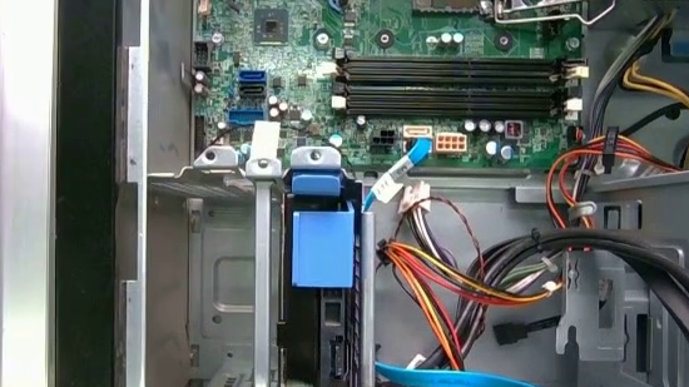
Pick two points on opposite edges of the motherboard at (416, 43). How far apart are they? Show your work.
Real span ≈ 24.0 cm
Opposite edges: (194, 43), (581, 43)
Apparent span = 581 − 194 = 387 px
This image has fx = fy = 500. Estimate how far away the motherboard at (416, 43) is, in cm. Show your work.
Distance = focal length × real span ÷ apparent span = 500 × 24.0 ÷ 387 = 31.0 cm
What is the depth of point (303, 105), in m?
0.309
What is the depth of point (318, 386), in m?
0.174
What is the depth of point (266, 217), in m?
0.173
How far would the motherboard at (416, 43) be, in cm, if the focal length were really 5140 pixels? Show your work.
Distance = focal length × real span ÷ apparent span = 5140 × 24.0 ÷ 387 = 318.8 cm
